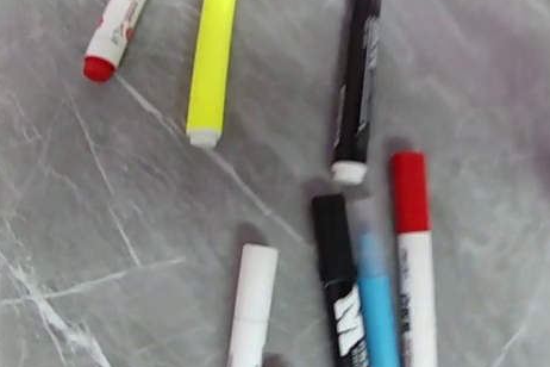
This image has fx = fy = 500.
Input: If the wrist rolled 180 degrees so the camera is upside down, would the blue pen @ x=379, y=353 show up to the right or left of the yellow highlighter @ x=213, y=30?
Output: Left.
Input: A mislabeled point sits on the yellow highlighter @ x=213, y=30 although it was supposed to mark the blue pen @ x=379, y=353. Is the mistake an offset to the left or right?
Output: Left.
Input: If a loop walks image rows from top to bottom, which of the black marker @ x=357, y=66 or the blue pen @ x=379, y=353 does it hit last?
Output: The blue pen.
